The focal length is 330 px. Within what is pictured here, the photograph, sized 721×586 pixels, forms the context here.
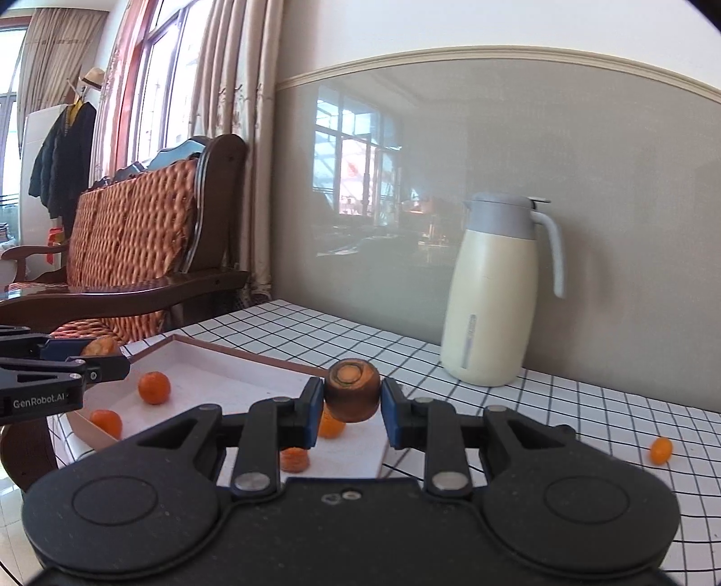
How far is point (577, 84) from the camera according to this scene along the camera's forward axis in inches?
14.79

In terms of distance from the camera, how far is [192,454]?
6.3 centimetres

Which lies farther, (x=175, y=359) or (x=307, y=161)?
(x=307, y=161)

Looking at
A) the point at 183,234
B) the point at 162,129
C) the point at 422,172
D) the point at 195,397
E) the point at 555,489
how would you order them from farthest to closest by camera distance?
the point at 162,129 > the point at 183,234 > the point at 422,172 > the point at 195,397 > the point at 555,489

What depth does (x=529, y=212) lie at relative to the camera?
39.0 cm

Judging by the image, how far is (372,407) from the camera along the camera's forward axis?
0.131 m

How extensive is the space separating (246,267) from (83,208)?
1.412 metres

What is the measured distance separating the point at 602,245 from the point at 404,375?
0.386 m

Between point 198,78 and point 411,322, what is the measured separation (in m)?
0.915

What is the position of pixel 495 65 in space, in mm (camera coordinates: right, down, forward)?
(254, -431, 446)

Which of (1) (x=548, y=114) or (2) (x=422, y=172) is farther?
(2) (x=422, y=172)

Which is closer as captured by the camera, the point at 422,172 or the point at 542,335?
the point at 542,335

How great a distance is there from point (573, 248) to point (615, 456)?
0.329 meters

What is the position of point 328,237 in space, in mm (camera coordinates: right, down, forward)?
(-54, -151, 727)

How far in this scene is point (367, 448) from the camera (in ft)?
1.052

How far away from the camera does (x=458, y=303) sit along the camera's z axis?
0.457m

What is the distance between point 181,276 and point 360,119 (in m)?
0.503

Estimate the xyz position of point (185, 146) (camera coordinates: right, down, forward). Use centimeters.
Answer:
(-47.7, -45.4, 79.4)

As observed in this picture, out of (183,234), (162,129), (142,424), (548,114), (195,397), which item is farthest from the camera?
(162,129)

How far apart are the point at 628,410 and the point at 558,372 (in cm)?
15.6

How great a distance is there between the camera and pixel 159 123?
1260mm

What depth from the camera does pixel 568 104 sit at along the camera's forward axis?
397mm

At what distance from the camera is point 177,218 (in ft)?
2.312
